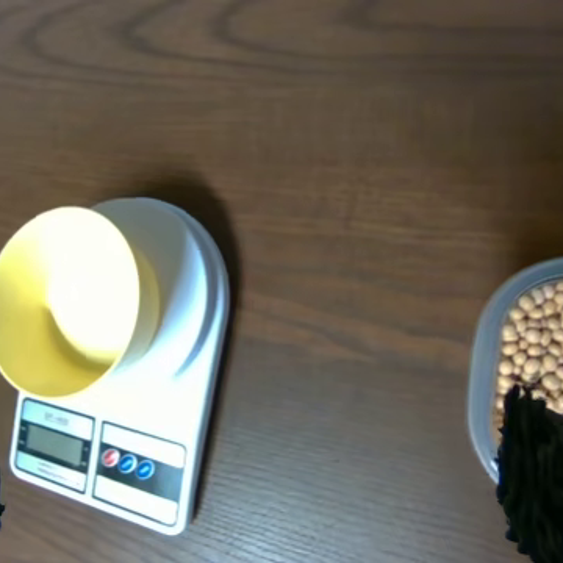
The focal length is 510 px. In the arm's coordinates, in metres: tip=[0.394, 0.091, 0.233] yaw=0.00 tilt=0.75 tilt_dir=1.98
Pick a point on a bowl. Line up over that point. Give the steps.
Bowl: pixel (66, 297)
Going straight down, the gripper lands at: (367, 427)
Gap right in the image ≈ -0.193 m
Gap up in the image ≈ 0.084 m
Image right, in the arm's axes = (cos(yaw), sin(yaw)) = (cos(0.00), sin(0.00)) = (1.000, 0.000)
Image up, in the arm's axes = (-sin(yaw), cos(yaw)) = (0.000, 1.000)
Move = gap right × image right + gap up × image up = -0.193 × (1.000, 0.000) + 0.084 × (0.000, 1.000) = (-0.193, 0.084) m
Target = tip + move = (0.394, 0.091) + (-0.193, 0.084) = (0.201, 0.175) m
Length of the move = √((-0.193)² + 0.084²) = 0.210 m
Lined up before the move (within 0.02 m)? 0.210 ≥ 0.02, so no
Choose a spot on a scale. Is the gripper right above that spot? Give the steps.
Scale: pixel (166, 455)
Going straight down, the gripper lands at: (367, 427)
Gap right in the image ≈ -0.127 m
Gap up in the image ≈ -0.020 m
Image right, in the arm's axes = (cos(yaw), sin(yaw)) = (cos(0.00), sin(0.00)) = (1.000, 0.000)
Image up, in the arm's axes = (-sin(yaw), cos(yaw)) = (0.000, 1.000)
Move = gap right × image right + gap up × image up = -0.127 × (1.000, 0.000) + (-0.020) × (0.000, 1.000) = (-0.127, -0.020) m
Target = tip + move = (0.394, 0.091) + (-0.127, -0.020) = (0.267, 0.071) m
Length of the move = √((-0.127)² + (-0.020)²) = 0.129 m
Lined up (within 0.02 m)? 0.129 ≥ 0.02, so no
